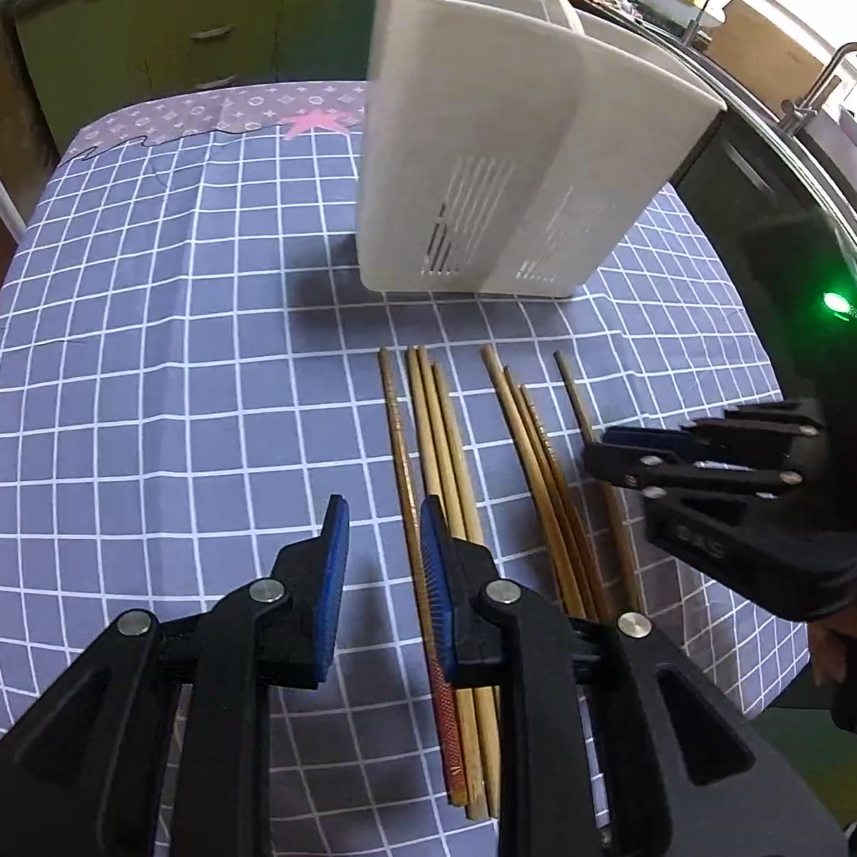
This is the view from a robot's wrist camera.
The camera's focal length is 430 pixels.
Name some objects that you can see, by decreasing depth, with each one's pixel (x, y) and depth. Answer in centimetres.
- wooden chopstick: [579, 544], 18.7 cm
- wooden chopstick: [572, 601], 17.4 cm
- wooden chopstick: [485, 697], 15.3 cm
- wooden chopstick: [443, 700], 15.2 cm
- wooden chopstick: [467, 707], 15.1 cm

